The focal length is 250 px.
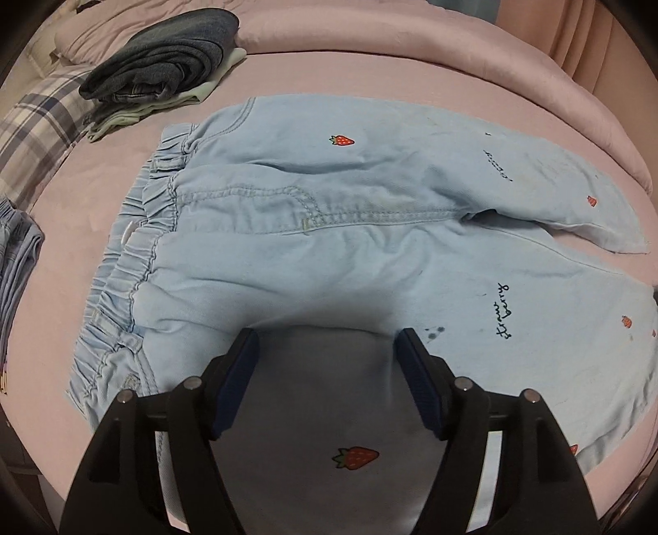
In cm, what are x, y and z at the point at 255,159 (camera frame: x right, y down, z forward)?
(-4.8, -6.9, 14.6)

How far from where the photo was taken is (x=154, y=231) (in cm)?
12.3

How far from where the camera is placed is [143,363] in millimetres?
92

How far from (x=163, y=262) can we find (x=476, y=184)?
0.185 m

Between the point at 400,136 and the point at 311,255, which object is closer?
the point at 311,255

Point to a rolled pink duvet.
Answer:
(452, 54)

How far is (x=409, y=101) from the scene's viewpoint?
221mm

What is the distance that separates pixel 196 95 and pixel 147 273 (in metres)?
0.242

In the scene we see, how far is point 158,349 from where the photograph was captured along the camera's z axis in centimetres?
9.7

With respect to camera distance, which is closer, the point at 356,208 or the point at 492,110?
the point at 356,208

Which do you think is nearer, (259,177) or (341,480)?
(341,480)

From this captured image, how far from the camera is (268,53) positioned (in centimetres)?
31.2

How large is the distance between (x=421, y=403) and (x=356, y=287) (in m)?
0.058

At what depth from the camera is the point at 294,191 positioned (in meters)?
0.132

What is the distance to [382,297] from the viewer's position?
11.2 centimetres

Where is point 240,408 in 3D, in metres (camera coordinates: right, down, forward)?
(-0.038, 0.060, 0.091)

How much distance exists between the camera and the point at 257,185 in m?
0.136

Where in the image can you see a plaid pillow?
(37, 128)

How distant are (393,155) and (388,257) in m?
0.061
